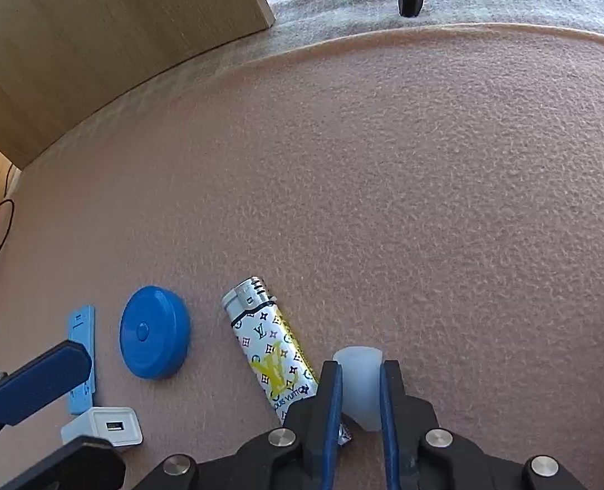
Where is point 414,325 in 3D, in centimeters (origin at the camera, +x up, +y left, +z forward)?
(-3.1, -4.3, 12.4)

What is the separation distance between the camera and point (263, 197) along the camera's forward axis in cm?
17.6

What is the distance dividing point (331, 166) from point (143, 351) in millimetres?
135

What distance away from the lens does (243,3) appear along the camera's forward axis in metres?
0.225

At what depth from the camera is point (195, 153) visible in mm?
215

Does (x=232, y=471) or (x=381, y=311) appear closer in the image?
(x=232, y=471)

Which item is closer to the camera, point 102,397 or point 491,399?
point 491,399

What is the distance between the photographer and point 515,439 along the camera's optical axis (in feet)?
0.303

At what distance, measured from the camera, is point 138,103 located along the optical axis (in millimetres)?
292

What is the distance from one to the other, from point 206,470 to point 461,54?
218 millimetres

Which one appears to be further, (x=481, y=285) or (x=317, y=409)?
(x=481, y=285)

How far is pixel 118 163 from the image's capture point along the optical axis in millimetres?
264

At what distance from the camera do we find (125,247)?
0.218 m

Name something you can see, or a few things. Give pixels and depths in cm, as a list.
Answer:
- small translucent white cap (358, 387): 11.0 cm
- blue round case (155, 332): 16.2 cm
- light-blue flat holder (82, 327): 21.0 cm
- patterned lighter (272, 349): 13.5 cm
- white charger (105, 429): 14.4 cm

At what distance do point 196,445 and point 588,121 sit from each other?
0.256m

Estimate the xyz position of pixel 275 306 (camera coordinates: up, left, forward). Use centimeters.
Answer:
(-2.6, 1.2, 14.6)

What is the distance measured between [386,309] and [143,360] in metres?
0.127

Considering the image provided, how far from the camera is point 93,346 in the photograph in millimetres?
205
